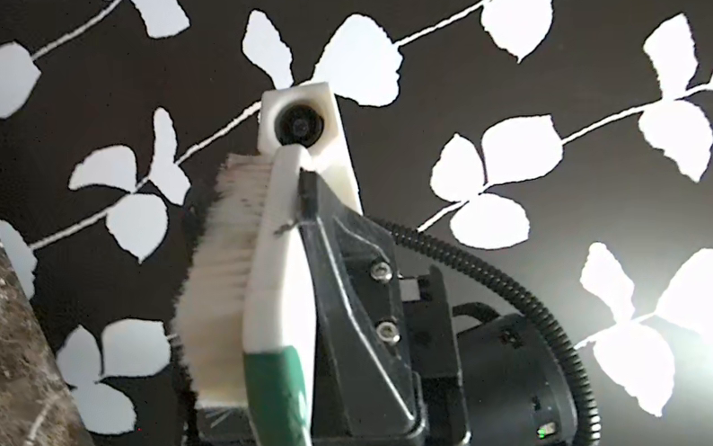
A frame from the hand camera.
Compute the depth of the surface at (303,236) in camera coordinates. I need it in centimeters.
About 15.2 centimeters.

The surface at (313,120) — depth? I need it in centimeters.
About 26.6 centimeters.

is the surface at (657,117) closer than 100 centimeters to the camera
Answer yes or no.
Yes.

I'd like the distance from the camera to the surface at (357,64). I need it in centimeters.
About 74.0 centimeters.

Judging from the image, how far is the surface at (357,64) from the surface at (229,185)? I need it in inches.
About 23.3 inches.

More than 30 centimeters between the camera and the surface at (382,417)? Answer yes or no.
No.

